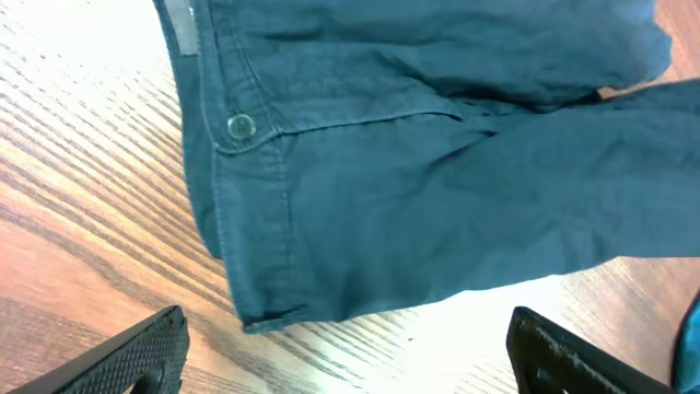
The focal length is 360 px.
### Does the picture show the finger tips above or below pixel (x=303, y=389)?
The finger tips appear above pixel (x=303, y=389) in the picture.

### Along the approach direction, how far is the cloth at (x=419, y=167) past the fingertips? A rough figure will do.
Roughly 7 in ahead of the tips.

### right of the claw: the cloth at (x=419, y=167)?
Yes

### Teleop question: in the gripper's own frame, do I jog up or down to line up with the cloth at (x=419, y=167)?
Go down.

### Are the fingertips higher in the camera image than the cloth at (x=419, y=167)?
No.

